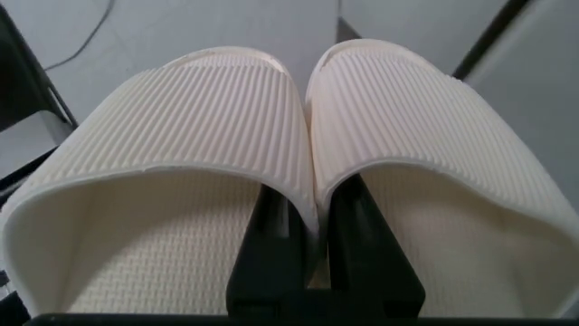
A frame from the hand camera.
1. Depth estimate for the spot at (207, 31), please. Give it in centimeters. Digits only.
77.6
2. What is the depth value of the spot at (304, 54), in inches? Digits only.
28.4
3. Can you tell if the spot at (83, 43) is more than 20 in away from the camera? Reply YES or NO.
YES
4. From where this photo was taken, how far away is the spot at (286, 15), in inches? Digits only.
30.0
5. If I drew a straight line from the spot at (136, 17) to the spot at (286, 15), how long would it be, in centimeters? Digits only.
43.0
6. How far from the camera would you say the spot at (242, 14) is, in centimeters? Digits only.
77.9
